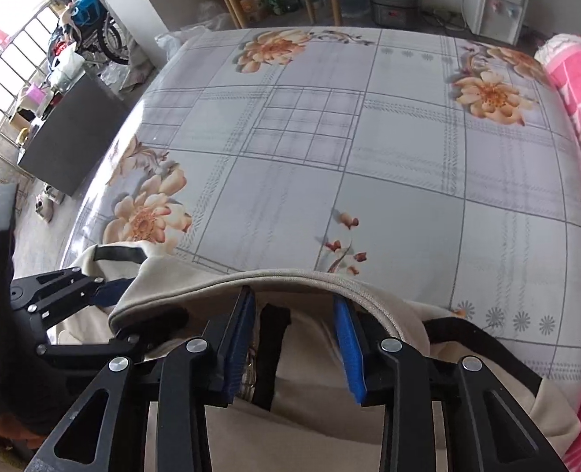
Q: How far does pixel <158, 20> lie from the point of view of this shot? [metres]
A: 0.908
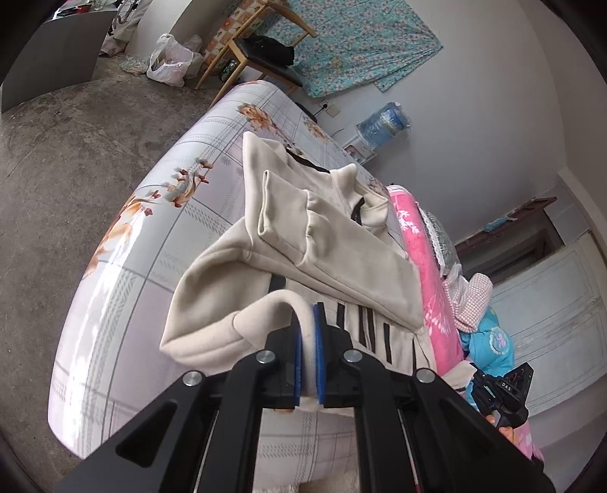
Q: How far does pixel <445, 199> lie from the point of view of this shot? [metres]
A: 2.266
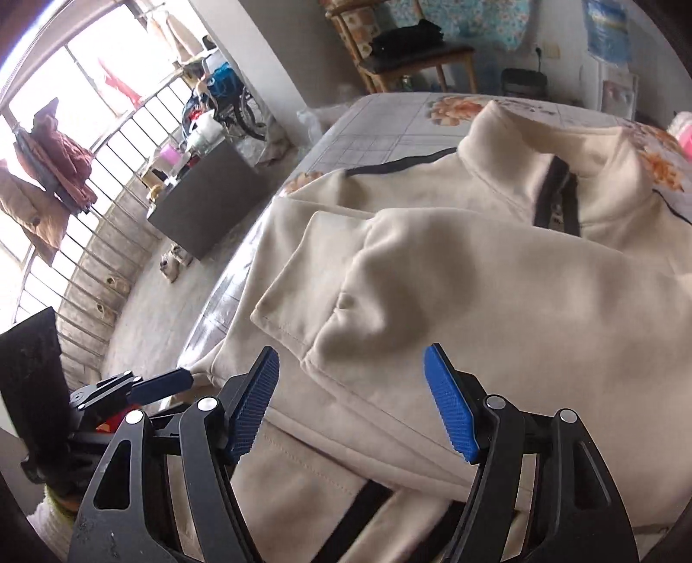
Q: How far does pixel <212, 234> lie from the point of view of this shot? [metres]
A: 1.257
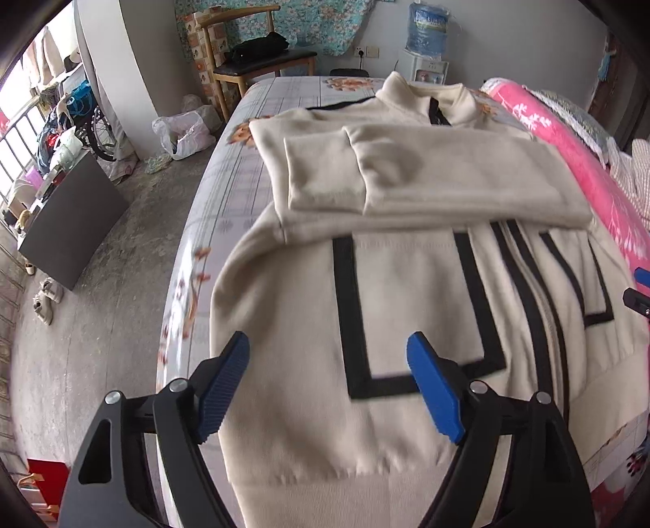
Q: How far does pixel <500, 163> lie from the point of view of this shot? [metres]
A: 0.238
